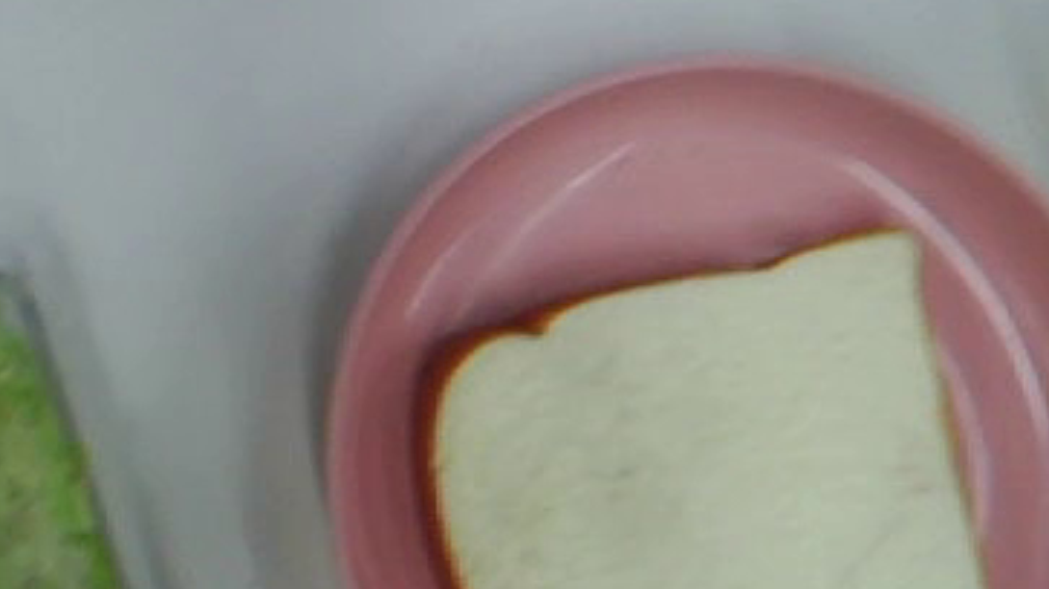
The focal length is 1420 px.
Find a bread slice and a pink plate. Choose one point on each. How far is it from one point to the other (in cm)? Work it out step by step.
Bread slice: at (694, 483), depth: about 34.2 cm
Pink plate: at (689, 166), depth: about 36.2 cm
Offset in the image plane: about 8.0 cm
Depth offset = 36.2 - 34.2 = 2.0 cm
Straight-line distance = sqrt(offset in the image plane^2 + depth offset^2) = sqrt(8.0^2 + 2.0^2) = 8.2 cm
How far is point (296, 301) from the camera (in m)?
0.354
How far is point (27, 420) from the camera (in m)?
0.314
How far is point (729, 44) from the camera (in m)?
0.373
